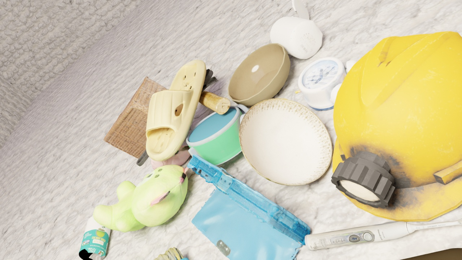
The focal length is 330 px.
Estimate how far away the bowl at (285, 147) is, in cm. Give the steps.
Opposite edges: (239, 141), (331, 141)
Physical size: about 14.3 cm
Size in pixels = 331 - 239 = 92 px
Depth = focal length * physical size / size in pixels = 330 * 14.3 / 92 = 51.3 cm
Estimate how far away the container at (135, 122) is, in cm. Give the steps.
Opposite edges: (161, 85), (120, 150)
Physical size: about 19.5 cm
Size in pixels = sqrt((161 - 120)^2 + (150 - 85)^2) = 77 px
Depth = focal length * physical size / size in pixels = 330 * 19.5 / 77 = 83.6 cm
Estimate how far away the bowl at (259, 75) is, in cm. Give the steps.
Opposite edges: (233, 101), (285, 49)
Physical size: about 15.6 cm
Size in pixels = sqrt((285 - 233)^2 + (101 - 49)^2) = 74 px
Depth = focal length * physical size / size in pixels = 330 * 15.6 / 74 = 69.6 cm
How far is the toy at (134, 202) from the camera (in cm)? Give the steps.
Opposite edges: (93, 219), (188, 182)
Physical size: about 20.3 cm
Size in pixels = sqrt((188 - 93)^2 + (219 - 182)^2) = 102 px
Depth = focal length * physical size / size in pixels = 330 * 20.3 / 102 = 65.7 cm
